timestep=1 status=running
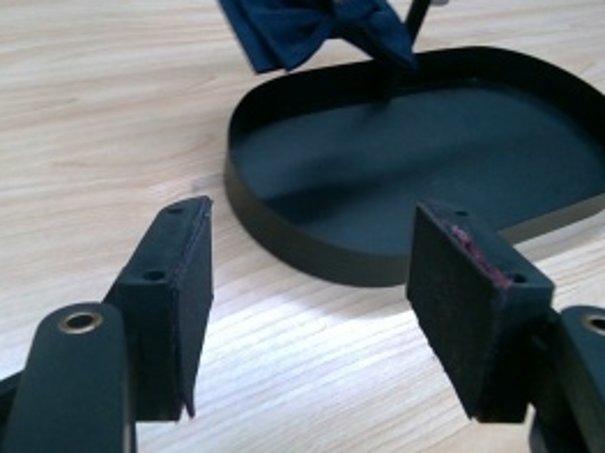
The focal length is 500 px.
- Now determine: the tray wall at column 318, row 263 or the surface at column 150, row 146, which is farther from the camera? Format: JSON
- {"answer": "surface at column 150, row 146"}
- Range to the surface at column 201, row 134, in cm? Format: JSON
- {"answer_cm": 31.6}
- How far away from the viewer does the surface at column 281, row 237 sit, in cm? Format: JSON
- {"answer_cm": 25.3}
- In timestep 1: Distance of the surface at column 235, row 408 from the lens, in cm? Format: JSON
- {"answer_cm": 21.2}
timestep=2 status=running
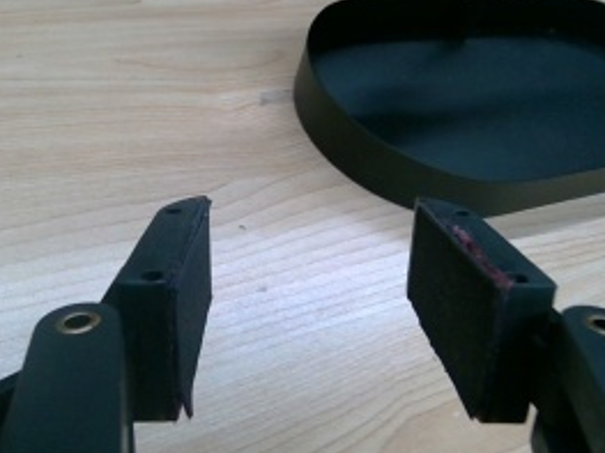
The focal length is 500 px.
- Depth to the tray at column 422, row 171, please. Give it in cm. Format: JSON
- {"answer_cm": 22.8}
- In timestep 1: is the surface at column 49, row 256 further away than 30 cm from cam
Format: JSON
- {"answer": false}
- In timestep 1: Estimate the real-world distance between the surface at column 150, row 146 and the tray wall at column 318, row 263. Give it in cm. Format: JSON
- {"answer_cm": 13.1}
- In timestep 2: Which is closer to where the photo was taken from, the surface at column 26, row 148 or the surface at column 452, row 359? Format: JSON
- {"answer": "surface at column 452, row 359"}
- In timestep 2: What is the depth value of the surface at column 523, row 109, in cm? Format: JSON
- {"answer_cm": 32.2}
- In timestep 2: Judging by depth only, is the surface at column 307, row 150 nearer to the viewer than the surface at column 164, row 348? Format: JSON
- {"answer": false}
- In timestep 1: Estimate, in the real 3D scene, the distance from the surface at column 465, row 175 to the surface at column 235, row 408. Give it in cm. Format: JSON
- {"answer_cm": 21.5}
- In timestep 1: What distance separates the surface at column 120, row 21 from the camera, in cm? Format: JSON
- {"answer_cm": 38.2}
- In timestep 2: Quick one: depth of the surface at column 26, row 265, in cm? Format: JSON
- {"answer_cm": 18.1}
